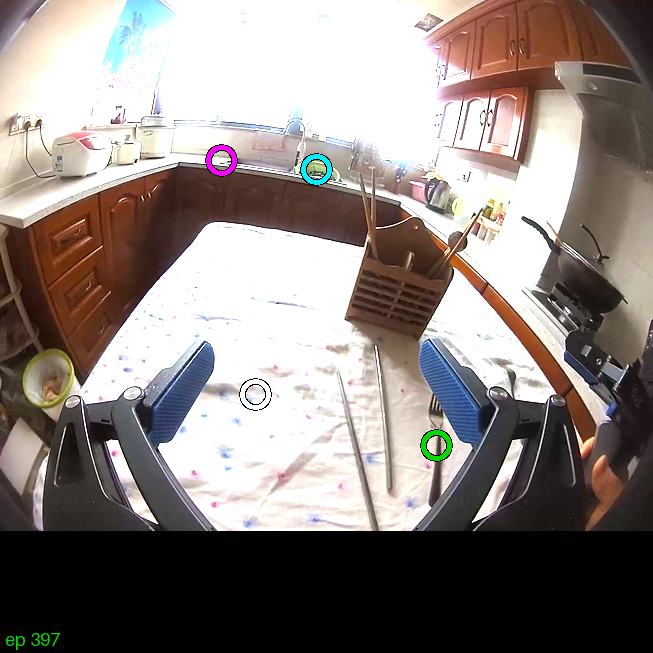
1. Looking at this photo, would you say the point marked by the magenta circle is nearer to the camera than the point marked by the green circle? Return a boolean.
false
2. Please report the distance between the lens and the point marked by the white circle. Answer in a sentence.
Along the camera's viewing axis, the point marked by the white circle is 0.25 meters out.
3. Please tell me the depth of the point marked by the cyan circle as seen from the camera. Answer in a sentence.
The range from the camera to the point marked by the cyan circle is 1.73 meters.
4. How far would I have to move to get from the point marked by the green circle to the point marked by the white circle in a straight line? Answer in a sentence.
Measured point to point, the point marked by the green circle and the point marked by the white circle are 0.22 meters apart.
